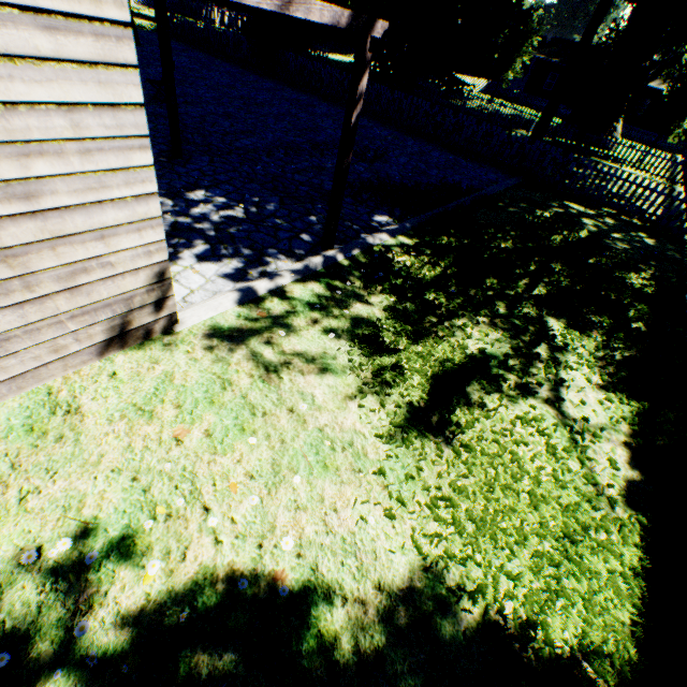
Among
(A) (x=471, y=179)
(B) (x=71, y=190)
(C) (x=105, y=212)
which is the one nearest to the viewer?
(B) (x=71, y=190)

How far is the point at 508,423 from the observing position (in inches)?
166

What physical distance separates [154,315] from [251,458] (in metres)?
2.01

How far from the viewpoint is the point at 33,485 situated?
272cm

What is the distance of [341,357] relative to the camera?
4.44 m

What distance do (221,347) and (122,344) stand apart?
3.37 feet

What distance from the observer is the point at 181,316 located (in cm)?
429

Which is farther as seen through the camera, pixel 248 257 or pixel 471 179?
pixel 471 179

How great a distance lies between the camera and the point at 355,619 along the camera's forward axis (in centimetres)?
252

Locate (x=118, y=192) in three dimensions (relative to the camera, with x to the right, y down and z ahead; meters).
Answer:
(-1.91, -1.28, 2.91)

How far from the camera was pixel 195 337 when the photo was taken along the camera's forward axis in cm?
418

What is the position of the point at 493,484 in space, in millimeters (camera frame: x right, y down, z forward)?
(1522, 1435, 3492)

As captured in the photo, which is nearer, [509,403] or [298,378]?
[298,378]

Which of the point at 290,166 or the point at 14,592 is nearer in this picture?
the point at 14,592

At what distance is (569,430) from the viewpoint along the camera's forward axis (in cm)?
432

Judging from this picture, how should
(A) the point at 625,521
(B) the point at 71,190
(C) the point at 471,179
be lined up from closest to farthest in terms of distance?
1. (B) the point at 71,190
2. (A) the point at 625,521
3. (C) the point at 471,179

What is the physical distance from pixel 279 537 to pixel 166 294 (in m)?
2.80

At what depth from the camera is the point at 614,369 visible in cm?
549

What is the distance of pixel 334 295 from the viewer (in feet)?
17.7

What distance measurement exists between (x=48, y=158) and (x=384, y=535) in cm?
391

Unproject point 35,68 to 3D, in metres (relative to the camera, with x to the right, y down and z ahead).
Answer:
(-1.93, -1.73, 2.16)

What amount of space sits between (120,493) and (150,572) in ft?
2.37

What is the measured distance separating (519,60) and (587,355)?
38488 mm
